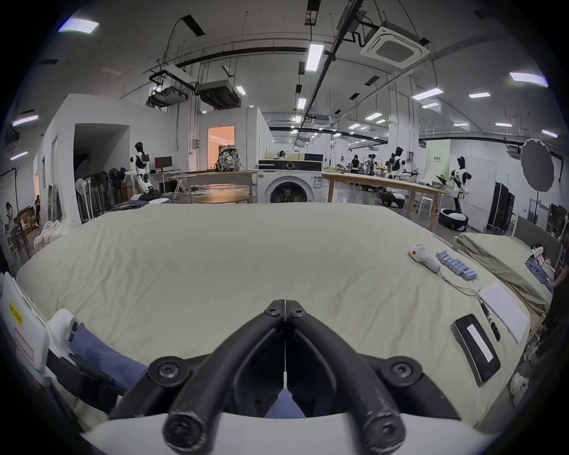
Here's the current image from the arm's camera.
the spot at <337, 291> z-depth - 32 centimetres
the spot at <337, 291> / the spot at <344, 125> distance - 926 centimetres
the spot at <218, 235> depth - 56 centimetres
